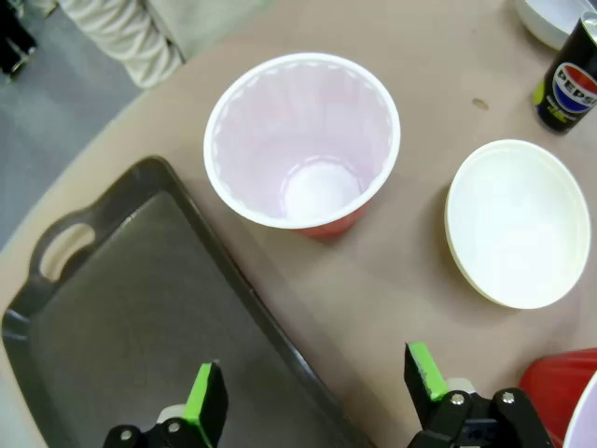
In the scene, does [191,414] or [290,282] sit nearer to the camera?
[191,414]

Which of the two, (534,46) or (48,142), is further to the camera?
(48,142)

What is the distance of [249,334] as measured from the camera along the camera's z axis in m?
0.236

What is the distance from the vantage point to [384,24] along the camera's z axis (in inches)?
11.04

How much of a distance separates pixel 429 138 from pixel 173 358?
0.267m

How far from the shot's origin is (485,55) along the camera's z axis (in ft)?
0.878

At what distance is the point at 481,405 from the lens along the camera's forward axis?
84 mm

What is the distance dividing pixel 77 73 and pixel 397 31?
1754mm

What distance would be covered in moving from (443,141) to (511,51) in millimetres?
159

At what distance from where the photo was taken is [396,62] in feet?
0.888

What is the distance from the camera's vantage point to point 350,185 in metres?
0.247

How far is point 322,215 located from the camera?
0.800ft

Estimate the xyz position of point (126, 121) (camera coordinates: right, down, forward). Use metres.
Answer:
(-0.155, -0.103, 0.281)

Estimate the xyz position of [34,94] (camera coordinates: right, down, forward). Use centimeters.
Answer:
(-143.7, -76.4, 139.1)

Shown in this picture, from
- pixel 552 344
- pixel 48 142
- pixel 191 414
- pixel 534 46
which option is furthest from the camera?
pixel 48 142

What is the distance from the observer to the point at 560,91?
0.209 meters

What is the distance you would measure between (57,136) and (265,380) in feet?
5.392

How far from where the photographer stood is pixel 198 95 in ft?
0.913

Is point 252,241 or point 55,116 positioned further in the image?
point 55,116

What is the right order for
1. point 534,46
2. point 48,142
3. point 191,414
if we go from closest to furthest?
point 191,414 < point 534,46 < point 48,142

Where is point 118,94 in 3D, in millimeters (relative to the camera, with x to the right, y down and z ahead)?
(-783, -619, 1312)

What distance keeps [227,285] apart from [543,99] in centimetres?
32.7

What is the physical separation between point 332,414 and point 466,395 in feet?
0.502
